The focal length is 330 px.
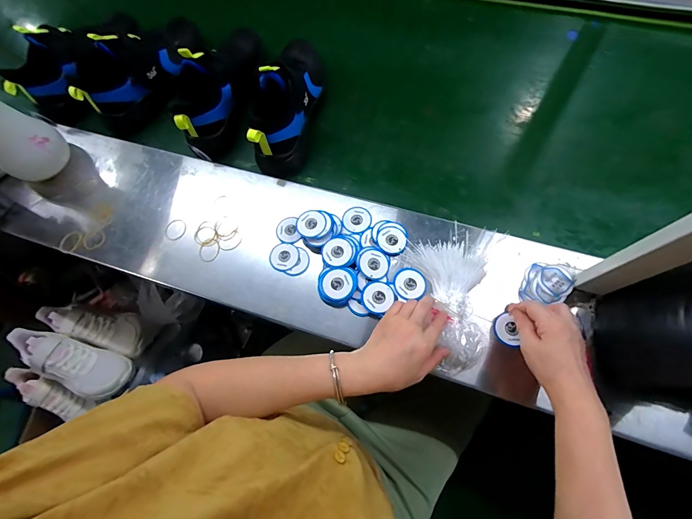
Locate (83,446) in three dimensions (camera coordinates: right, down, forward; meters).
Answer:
(-0.182, 0.130, 0.230)

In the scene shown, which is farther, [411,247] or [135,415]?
[411,247]

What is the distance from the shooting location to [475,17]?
0.72 metres

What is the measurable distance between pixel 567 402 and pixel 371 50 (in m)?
0.76

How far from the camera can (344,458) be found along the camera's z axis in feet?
1.14

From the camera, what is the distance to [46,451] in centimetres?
21.3

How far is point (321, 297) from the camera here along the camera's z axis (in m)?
0.49

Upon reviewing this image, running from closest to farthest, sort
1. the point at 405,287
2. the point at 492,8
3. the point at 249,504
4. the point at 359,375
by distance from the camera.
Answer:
the point at 249,504, the point at 359,375, the point at 405,287, the point at 492,8

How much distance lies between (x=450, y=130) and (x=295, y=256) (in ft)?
1.30

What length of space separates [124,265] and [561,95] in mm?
815

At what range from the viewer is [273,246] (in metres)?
0.54

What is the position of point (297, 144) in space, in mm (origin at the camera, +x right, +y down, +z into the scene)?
(-86, -205, 590)

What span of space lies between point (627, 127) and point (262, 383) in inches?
30.43

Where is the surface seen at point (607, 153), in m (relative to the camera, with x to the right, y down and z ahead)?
(0.472, -0.192, 0.598)

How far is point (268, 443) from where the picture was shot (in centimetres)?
30.6

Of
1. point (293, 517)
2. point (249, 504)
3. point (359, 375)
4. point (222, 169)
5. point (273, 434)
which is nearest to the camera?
point (249, 504)

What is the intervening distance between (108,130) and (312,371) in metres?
0.60

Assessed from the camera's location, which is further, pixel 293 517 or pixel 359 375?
pixel 359 375

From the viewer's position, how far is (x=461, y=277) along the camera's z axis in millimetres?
482

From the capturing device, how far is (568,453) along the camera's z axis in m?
0.33

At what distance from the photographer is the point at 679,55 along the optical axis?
598 mm

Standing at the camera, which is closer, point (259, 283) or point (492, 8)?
point (259, 283)

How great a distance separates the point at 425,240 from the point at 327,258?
155 mm
